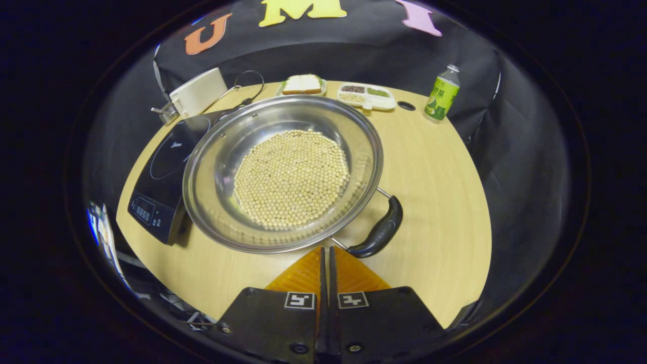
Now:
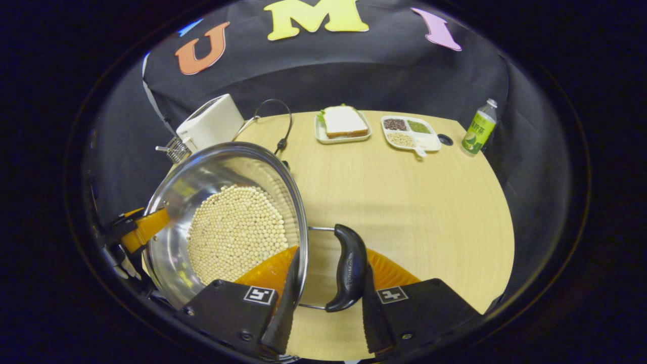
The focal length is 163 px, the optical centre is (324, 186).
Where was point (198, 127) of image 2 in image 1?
[185, 91]
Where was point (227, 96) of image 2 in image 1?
[216, 69]
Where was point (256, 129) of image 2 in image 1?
[234, 94]
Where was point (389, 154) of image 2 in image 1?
hidden
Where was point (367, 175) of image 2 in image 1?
hidden
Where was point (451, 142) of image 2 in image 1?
[413, 109]
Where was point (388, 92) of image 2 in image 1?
[361, 68]
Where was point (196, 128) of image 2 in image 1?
[183, 91]
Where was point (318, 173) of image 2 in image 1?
hidden
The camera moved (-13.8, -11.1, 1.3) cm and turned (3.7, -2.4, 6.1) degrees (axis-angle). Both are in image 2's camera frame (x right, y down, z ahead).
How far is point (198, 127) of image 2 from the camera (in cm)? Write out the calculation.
Same point in image 1: (185, 91)
Lens distortion: too large to triangulate
Depth by eye ≈ 32.1 cm
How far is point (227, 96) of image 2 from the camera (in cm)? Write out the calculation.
Same point in image 1: (216, 69)
Lens distortion: too large to triangulate
Depth by eye ≈ 41.0 cm
